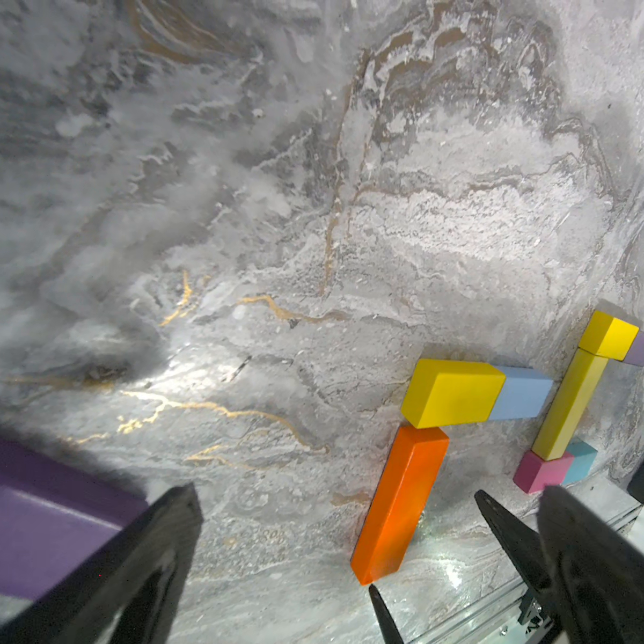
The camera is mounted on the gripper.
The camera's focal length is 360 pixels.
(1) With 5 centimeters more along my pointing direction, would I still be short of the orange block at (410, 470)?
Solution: yes
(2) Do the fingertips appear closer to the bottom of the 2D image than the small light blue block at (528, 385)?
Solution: yes
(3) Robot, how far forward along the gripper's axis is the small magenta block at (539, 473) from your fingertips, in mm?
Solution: 139 millimeters
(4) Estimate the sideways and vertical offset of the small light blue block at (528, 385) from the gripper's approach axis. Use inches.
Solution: right: 4.0 inches; down: 2.2 inches
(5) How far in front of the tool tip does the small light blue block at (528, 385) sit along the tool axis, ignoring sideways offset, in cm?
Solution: 11.9 centimeters
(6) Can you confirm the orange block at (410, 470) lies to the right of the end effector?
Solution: yes
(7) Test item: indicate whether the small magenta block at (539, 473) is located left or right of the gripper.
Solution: right
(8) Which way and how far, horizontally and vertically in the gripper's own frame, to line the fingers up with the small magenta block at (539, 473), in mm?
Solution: right: 138 millimeters; down: 156 millimeters
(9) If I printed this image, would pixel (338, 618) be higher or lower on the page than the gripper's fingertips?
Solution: lower
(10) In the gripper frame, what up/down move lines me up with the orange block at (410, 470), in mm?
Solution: down: 72 millimeters
